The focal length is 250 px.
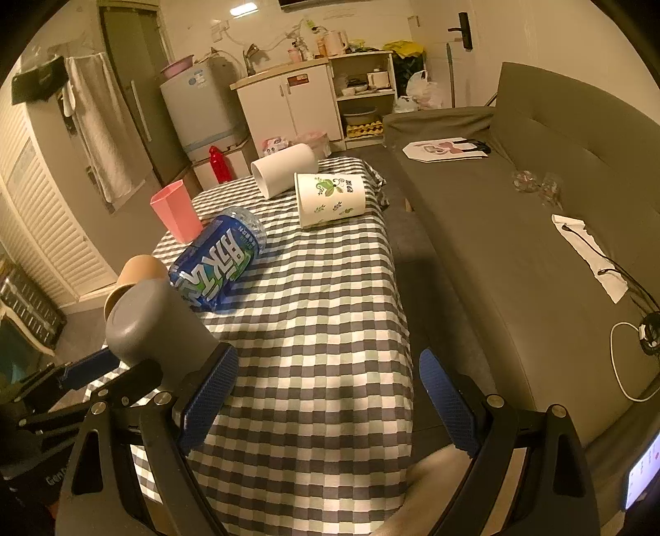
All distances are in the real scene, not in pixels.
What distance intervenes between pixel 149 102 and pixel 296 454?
218.0cm

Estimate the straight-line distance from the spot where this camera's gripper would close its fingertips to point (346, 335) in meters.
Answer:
0.080

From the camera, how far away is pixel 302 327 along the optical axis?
0.221 meters

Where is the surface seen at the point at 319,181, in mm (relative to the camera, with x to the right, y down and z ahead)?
(-12, -113, 283)

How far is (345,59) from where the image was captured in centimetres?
147.3

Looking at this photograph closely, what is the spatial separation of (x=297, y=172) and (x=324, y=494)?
422 mm

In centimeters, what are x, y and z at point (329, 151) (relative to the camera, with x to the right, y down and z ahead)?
(-0.2, -90.9, 167.6)

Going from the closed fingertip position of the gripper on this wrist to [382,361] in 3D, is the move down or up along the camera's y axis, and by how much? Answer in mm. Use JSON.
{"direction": "down", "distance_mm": 28}

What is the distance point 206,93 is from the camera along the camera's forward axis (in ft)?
4.344

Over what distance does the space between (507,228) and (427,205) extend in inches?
9.84

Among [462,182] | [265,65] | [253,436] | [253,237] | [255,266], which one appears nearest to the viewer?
[253,436]

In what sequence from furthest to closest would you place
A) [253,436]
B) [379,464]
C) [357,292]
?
[357,292]
[253,436]
[379,464]

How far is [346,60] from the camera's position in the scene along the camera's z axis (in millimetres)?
1480

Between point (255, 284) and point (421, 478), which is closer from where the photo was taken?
point (421, 478)

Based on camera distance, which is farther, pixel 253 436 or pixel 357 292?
pixel 357 292

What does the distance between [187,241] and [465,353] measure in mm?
784

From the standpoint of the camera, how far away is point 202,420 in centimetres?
7.2

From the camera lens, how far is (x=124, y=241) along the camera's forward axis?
1045 millimetres

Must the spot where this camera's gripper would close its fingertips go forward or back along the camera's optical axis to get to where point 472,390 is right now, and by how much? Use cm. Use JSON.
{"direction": "back", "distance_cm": 5.3}

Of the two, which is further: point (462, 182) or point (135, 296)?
point (462, 182)

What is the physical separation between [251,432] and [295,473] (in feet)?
0.156

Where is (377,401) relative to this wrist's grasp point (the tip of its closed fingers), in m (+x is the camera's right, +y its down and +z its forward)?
(0.033, 0.052, 0.034)

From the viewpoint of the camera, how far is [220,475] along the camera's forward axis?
0.137 meters

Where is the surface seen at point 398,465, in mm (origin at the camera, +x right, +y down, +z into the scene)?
(45, 125, 129)

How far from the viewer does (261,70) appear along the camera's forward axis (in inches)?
62.80

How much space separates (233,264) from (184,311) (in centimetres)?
10.5

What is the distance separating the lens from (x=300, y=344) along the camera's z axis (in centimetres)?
21.0
